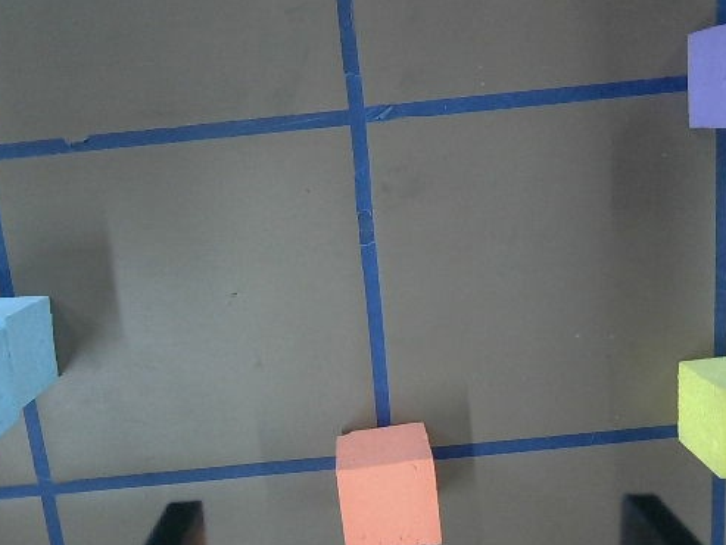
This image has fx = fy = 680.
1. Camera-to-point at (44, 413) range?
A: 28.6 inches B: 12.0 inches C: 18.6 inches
C
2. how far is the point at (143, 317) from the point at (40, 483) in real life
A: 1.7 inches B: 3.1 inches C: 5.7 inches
C
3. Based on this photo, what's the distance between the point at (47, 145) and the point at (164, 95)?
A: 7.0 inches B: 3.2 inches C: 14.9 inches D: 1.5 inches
B
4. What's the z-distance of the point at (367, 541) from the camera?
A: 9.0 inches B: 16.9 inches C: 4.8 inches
B
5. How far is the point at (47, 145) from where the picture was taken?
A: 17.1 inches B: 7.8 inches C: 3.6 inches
A
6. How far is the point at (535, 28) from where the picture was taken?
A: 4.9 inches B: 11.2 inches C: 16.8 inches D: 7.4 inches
C
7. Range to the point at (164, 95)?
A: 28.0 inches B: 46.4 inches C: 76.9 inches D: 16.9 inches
D
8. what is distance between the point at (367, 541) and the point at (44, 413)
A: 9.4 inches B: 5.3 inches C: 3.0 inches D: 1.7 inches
A
